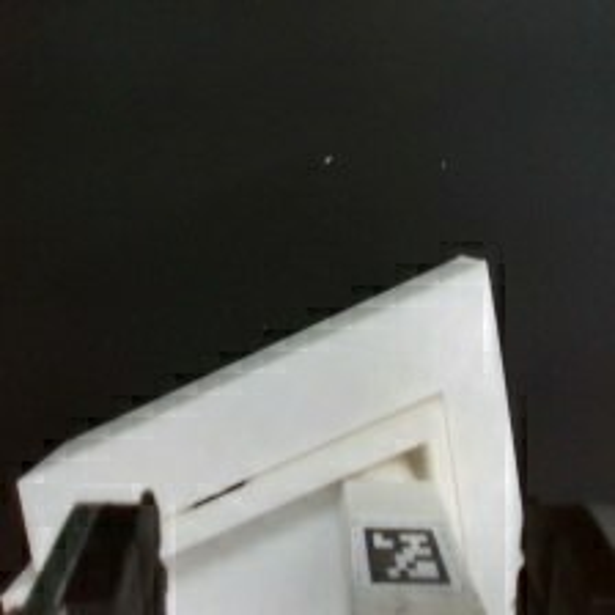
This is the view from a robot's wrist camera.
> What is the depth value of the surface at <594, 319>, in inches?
Roughly 6.7 inches
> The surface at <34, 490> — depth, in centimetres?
Roughly 15.4 centimetres
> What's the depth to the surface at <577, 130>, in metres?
Roughly 0.165 metres
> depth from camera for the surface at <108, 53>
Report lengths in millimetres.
Roughly 173 millimetres
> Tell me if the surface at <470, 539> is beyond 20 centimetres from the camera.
No
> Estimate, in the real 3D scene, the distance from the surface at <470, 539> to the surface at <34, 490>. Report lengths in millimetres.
Roughly 152 millimetres
